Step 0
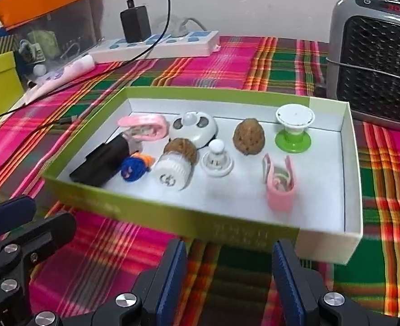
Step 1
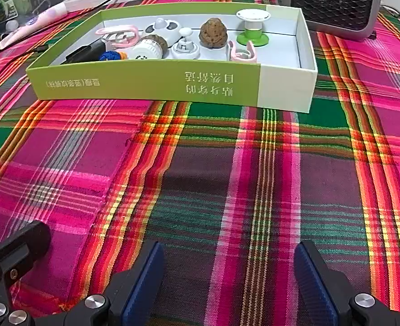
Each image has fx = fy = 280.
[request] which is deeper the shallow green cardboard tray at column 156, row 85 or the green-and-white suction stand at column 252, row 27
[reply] the green-and-white suction stand
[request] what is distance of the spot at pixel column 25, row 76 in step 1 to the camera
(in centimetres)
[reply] 28 cm
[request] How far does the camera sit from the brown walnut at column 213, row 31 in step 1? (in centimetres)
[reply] 24 cm
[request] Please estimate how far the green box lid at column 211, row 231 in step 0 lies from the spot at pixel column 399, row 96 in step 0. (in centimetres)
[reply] 22 cm
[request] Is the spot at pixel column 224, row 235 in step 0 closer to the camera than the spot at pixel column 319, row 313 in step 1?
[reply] nope
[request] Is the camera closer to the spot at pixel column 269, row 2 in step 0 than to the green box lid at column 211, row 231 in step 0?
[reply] nope
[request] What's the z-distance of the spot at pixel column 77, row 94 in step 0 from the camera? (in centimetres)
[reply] 41 cm
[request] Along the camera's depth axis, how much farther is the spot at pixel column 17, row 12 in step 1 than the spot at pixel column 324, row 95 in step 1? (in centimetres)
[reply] 27 cm
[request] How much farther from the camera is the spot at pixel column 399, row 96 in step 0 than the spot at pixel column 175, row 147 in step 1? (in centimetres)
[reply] 4 cm
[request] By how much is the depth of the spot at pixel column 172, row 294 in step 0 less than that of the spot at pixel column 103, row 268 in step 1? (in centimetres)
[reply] 3 cm
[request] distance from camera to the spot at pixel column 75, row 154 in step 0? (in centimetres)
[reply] 24 cm
